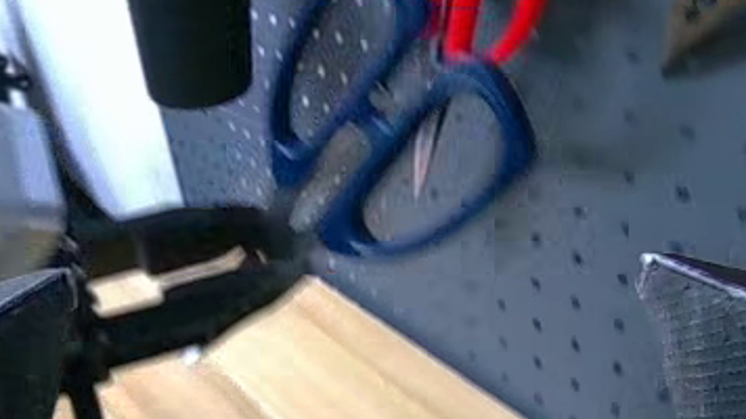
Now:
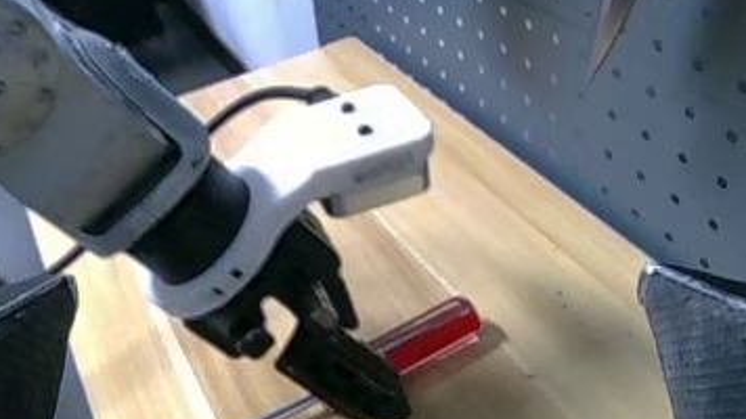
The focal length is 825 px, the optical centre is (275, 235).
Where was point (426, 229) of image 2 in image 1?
[284, 389]
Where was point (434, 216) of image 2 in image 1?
[292, 375]
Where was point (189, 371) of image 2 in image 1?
out of view
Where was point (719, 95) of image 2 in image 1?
[521, 246]
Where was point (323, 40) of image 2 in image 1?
hidden
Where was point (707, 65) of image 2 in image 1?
[507, 221]
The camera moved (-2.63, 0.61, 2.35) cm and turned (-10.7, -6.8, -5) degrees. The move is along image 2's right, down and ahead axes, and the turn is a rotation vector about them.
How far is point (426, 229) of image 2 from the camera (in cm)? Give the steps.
In image 1: (284, 389)
Lens distortion: small
Corrected for the turn = (284, 389) rotated by (10.7, 6.8, 5) degrees = (375, 238)
Parallax in x = 375 - 426 = -51 px
Pixels from centre = 375 - 275 = 100 px
Depth = (focal length × move right - pixels from centre × move ahead) / parallax = (825 × (-2.63) - 100 × 2.35) / (-51) = (-2169.75 - 235) / (-51) = -2404.75 / (-51) = 47.2 cm
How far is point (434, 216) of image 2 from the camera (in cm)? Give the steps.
In image 1: (292, 375)
Lens distortion: small
Corrected for the turn = (292, 375) rotated by (10.7, 6.8, 5) degrees = (384, 225)
Parallax in x = 384 - 434 = -50 px
Pixels from centre = 384 - 275 = 109 px
Depth = (focal length × move right - pixels from centre × move ahead) / parallax = (825 × (-2.63) - 109 × 2.35) / (-50) = (-2169.75 - 256.15) / (-50) = -2425.9 / (-50) = 48.5 cm
